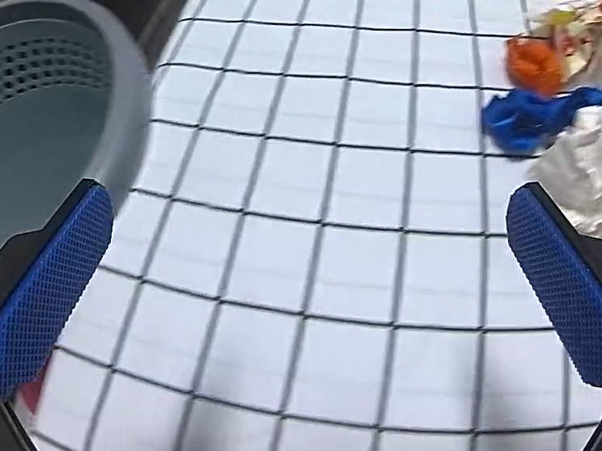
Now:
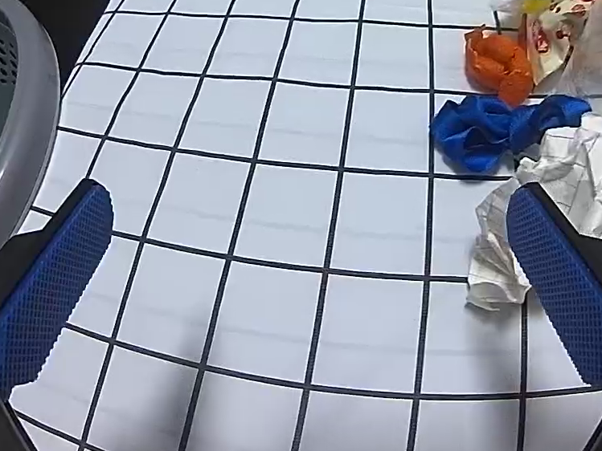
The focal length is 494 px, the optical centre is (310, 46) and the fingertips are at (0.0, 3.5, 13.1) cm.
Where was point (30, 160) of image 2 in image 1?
[130, 147]
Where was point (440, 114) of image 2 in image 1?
[489, 105]
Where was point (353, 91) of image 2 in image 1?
[414, 88]
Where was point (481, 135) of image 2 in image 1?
[524, 120]
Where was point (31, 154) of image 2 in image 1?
[130, 142]
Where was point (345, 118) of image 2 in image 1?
[409, 109]
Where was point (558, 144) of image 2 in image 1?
[587, 118]
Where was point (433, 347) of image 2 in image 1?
[493, 290]
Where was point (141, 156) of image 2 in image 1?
[235, 142]
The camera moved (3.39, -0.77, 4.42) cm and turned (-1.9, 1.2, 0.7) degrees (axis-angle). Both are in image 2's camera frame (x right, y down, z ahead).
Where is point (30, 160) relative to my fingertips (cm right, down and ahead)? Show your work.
In image 1: (130, 147)
Lens distortion: too large to triangulate
Depth by eye: about 20.4 cm
Right of the camera: about -13.3 cm
Down from the camera: about 5.4 cm
Offset = (right, down, depth) - fingertips = (-13.3, 5.4, 20.4) - (0.0, 3.5, 13.1) = (-13.3, 1.9, 7.3) cm
Between the fingers? no
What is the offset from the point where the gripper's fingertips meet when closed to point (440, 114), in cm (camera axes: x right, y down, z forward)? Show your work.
In image 1: (489, 105)
Lens distortion: too large to triangulate
Depth by eye: about 21.1 cm
Right of the camera: about 5.7 cm
Down from the camera: about 3.0 cm
Offset = (right, down, depth) - fingertips = (5.7, 3.0, 21.1) - (0.0, 3.5, 13.1) = (5.7, -0.5, 8.0) cm
Between the fingers? no
